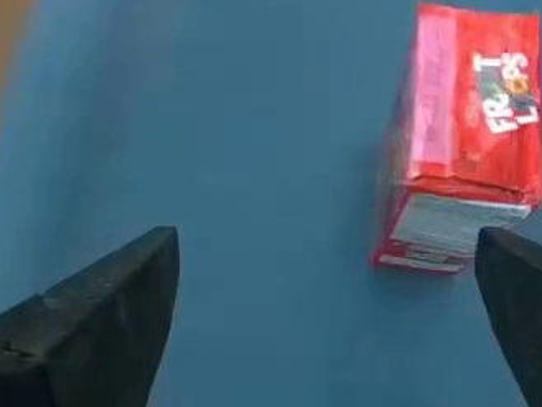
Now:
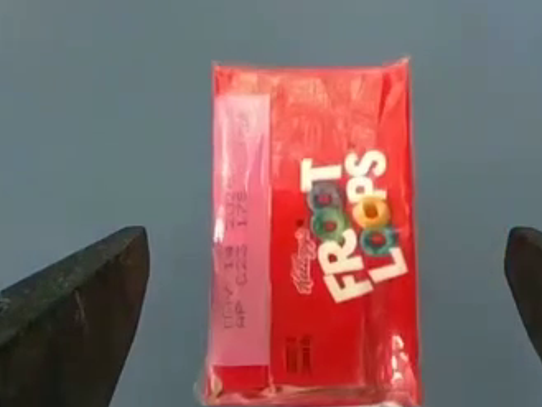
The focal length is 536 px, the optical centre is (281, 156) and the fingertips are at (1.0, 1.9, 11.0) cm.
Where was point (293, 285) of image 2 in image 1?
[466, 121]
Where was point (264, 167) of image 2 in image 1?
[451, 54]
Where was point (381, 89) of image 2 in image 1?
[523, 24]
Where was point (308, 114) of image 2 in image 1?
[478, 31]
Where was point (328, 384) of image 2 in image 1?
[485, 180]
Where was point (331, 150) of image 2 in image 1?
[493, 50]
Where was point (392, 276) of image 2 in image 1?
[530, 121]
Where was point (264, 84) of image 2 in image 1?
[452, 13]
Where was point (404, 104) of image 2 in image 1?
[537, 35]
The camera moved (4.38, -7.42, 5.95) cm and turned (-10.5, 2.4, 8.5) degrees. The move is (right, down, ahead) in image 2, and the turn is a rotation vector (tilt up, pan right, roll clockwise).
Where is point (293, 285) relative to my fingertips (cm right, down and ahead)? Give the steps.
Same point in image 1: (466, 121)
Lens distortion: small
Without the rotation = (466, 121) rotated by (10.5, -2.4, -8.5) degrees = (432, -5)
Shift in y = -5 − 285 = -290 px
Pixels from centre = -5 − 156 = -161 px
Depth = (focal length × move down − pixels from centre × move ahead) ÷ shift = (536 × (-7.42) − (-161) × 5.95) ÷ (-290) = (-3977.12 − (-957.95)) ÷ (-290) = -3019.17 ÷ (-290) = 10.4 cm
Right of the camera = (x − centre x) × depth ÷ focal length = (293 − 281) × 10.4 ÷ 536 = 0.2 cm
Down from the camera = (y − centre y) × depth ÷ focal length = (285 − 156) × 10.4 ÷ 536 = 2.5 cm
Offset = (right, down, depth) − fingertips = (0.2, 2.5, 10.4) − (1.0, 1.9, 11.0) = (-0.8, 0.6, -0.6) cm
Between the fingers? yes
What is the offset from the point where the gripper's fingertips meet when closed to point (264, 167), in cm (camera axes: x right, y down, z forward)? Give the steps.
Same point in image 1: (451, 54)
Lens distortion: small
Without the rotation = (451, 54) rotated by (10.5, -2.4, -8.5) degrees = (411, -75)
Shift in y = -75 − 167 = -242 px
Pixels from centre = -75 − 156 = -231 px
Depth = (focal length × move down − pixels from centre × move ahead) ÷ shift = (536 × (-7.42) − (-231) × 5.95) ÷ (-242) = (-3977.12 − (-1374.45)) ÷ (-242) = -2602.67 ÷ (-242) = 10.8 cm
Right of the camera = (x − centre x) × depth ÷ focal length = (264 − 281) × 10.8 ÷ 536 = -0.3 cm
Down from the camera = (y − centre y) × depth ÷ focal length = (167 − 156) × 10.8 ÷ 536 = 0.2 cm
Offset = (right, down, depth) − fingertips = (-0.3, 0.2, 10.8) − (1.0, 1.9, 11.0) = (-1.3, -1.7, -0.2) cm
Between the fingers? maybe
